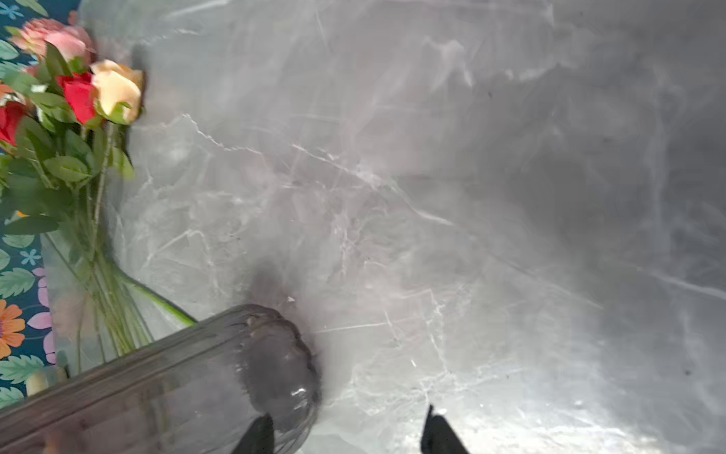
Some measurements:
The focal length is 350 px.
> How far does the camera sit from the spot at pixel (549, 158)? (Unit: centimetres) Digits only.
16.1
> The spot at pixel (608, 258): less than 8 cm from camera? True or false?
false
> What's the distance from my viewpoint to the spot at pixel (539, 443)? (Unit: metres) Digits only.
0.161
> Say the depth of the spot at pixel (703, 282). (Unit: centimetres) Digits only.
13.4
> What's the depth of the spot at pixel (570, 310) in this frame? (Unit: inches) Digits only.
6.1
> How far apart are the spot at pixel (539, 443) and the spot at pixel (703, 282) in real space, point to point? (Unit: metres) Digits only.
0.088
